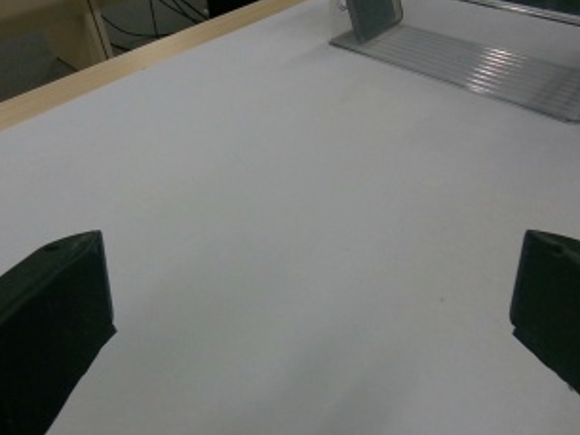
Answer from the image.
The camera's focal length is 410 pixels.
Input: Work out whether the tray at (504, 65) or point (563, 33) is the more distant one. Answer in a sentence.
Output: Between point (563, 33) and the tray at (504, 65), the one that lies farther from the camera is the tray at (504, 65).
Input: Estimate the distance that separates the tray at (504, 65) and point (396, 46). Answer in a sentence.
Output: The tray at (504, 65) and point (396, 46) sit about 10.4 cm from each other.
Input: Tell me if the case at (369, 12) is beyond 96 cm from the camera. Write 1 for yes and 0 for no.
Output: 0
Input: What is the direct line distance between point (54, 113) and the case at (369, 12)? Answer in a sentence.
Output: Going straight from point (54, 113) to the case at (369, 12) covers 31.6 cm.
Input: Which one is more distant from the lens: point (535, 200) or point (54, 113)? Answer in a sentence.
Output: Depth comparison of point (535, 200) and point (54, 113): the farther is point (54, 113).
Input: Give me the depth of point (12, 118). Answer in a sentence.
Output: Relative to the camera, point (12, 118) sits at a depth of 39.3 cm.
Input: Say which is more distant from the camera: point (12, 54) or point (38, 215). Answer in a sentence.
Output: Ranking point (12, 54) and point (38, 215) by depth, the farther comes out as point (12, 54).
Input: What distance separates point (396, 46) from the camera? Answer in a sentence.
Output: The camera's distance to point (396, 46) comes out to 42.7 cm.
